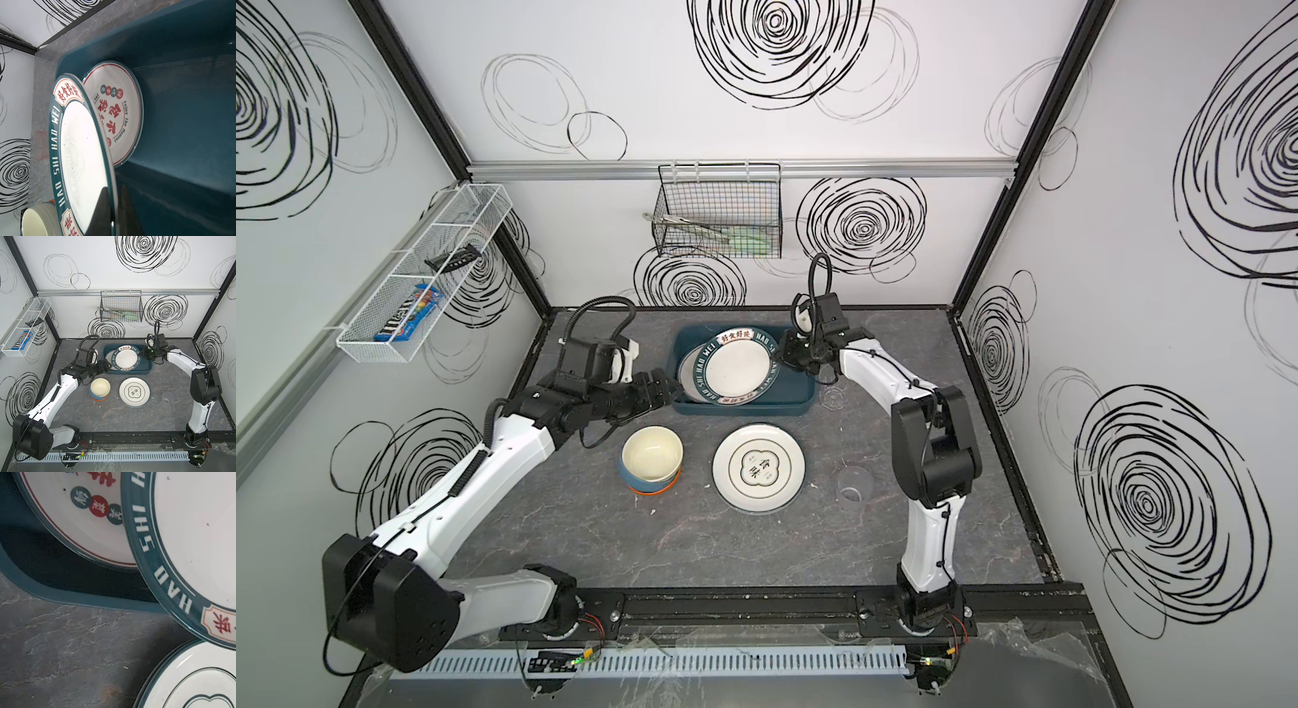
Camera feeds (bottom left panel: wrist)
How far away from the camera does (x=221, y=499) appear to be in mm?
235

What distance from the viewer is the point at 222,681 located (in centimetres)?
34.5

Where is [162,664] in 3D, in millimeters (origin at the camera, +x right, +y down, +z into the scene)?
(42, 64, 297)

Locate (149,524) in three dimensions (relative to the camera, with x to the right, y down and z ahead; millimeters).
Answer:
(22, -39, 212)

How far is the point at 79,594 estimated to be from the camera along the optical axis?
0.219 metres

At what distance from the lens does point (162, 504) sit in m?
0.218

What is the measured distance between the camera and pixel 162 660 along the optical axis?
301 mm

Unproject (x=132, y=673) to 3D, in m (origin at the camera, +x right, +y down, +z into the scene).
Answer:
(0.016, 0.075, 0.314)

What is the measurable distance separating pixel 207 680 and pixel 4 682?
0.194 metres

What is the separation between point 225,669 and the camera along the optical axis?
1.129 feet

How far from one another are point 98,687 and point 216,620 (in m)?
0.129

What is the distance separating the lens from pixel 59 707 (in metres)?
0.281

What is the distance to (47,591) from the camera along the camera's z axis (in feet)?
0.693

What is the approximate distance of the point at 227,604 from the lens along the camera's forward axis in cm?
23.2

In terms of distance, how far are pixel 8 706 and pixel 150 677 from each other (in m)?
0.115

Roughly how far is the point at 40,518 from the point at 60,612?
7.5 centimetres
